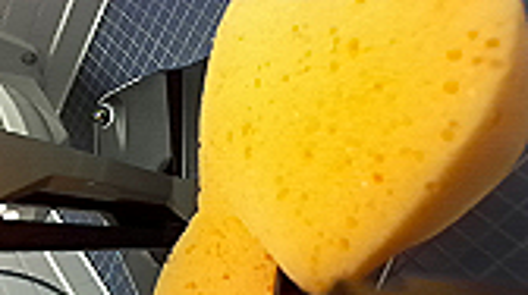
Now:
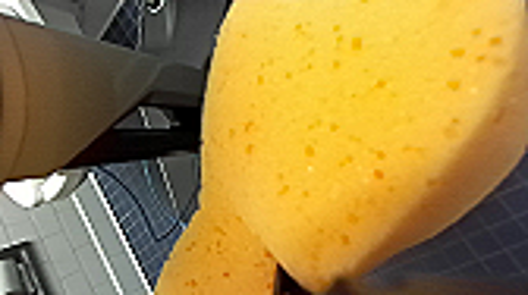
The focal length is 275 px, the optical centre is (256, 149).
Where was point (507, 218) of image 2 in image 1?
[503, 261]
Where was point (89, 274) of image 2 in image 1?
out of view
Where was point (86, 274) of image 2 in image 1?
out of view
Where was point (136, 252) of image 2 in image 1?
out of view
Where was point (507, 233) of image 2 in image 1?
[510, 278]
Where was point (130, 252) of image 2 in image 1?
out of view
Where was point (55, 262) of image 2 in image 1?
out of view
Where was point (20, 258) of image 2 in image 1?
out of view
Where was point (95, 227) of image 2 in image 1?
out of view
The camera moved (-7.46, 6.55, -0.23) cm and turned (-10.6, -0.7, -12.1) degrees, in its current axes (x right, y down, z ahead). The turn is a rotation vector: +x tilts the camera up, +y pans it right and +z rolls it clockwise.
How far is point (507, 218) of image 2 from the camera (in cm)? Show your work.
Same point in image 1: (503, 261)
Lens distortion: small
With the camera's turn undone = (503, 261) rotated by (10.6, 0.7, 12.1) degrees = (469, 252)
Shift in x = 469 - 507 = -38 px
Pixels from centre = 469 - 256 = 213 px
Depth = (focal length · move right - pixels from centre · move ahead) / shift = (275 · (-7.46) - 213 · (-0.23)) / (-38) = (-2051.5 - (-48.99)) / (-38) = -2002.51 / (-38) = 52.7 cm
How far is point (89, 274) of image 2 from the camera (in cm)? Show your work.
Same point in image 1: out of view, so can't triangulate
Estimated depth ≈ 93.3 cm
